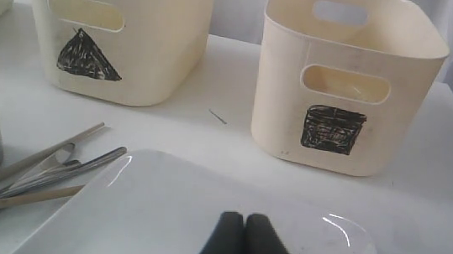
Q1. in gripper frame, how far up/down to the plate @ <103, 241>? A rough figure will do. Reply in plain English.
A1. You'd move 0.13m down.

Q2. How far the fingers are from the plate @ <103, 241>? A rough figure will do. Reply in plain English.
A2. Around 0.25m, I'd say.

